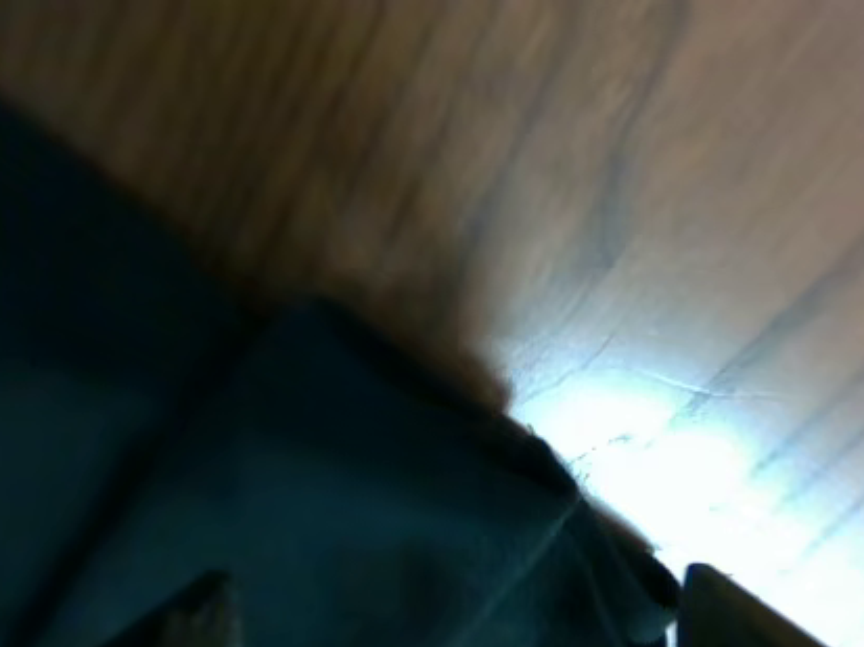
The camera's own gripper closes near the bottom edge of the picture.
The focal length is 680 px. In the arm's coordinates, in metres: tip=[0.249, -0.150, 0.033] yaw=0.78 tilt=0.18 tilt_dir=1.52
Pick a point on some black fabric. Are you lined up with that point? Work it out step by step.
Black fabric: pixel (74, 442)
Spot straight below the gripper: (424, 491)
Gap right in the image ≈ -0.067 m
Gap up in the image ≈ 0.011 m
Image right, in the arm's axes = (cos(yaw), sin(yaw)) = (cos(0.78), sin(0.78)) = (0.711, 0.703)
Image up, in the arm's axes = (-sin(yaw), cos(yaw)) = (-0.703, 0.711)
Move = gap right × image right + gap up × image up = -0.067 × (0.711, 0.703) + 0.011 × (-0.703, 0.711) = (-0.055, -0.039) m
Goal = tip + move = (0.249, -0.150) + (-0.055, -0.039) = (0.194, -0.189) m
Distance to move = √((-0.055)² + (-0.039)²) = 0.067 m
Lined up (within 0.02 m)? 0.067 ≥ 0.02, so no
